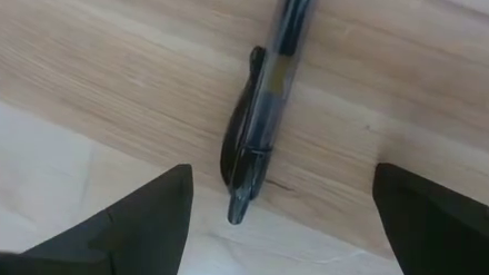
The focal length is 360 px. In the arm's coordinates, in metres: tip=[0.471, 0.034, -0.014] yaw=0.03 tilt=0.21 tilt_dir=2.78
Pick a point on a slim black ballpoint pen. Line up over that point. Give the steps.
Slim black ballpoint pen: at (251, 134)
Where the gripper would land: (283, 174)
Error right in the picture ≈ -0.009 m
Error up in the picture ≈ 0.015 m
Picture right, in the arm's axes = (cos(yaw), sin(yaw)) = (cos(0.03), sin(0.03)) = (1.000, 0.030)
Picture up, in the arm's axes = (-sin(yaw), cos(yaw)) = (-0.030, 1.000)
Move = error right × picture right + error up × picture up = -0.009 × (1.000, 0.030) + 0.015 × (-0.030, 1.000) = (-0.009, 0.015) m
Target = tip + move = (0.471, 0.034) + (-0.009, 0.015) = (0.462, 0.049) m
Distance to move = √((-0.009)² + 0.015²) = 0.017 m
Lined up before moving (within 0.02 m)? 0.017 < 0.02, so yes
